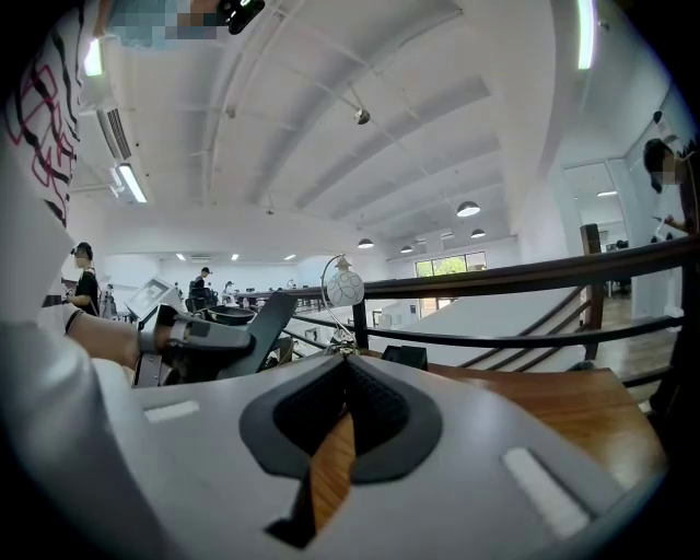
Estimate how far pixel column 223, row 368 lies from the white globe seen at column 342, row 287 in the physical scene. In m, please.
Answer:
0.4 m
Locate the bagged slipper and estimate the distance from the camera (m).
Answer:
I don't see the bagged slipper anywhere in the frame.
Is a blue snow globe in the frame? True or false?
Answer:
false
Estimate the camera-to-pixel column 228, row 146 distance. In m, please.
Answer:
2.4 m
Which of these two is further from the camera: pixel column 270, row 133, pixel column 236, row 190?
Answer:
pixel column 236, row 190
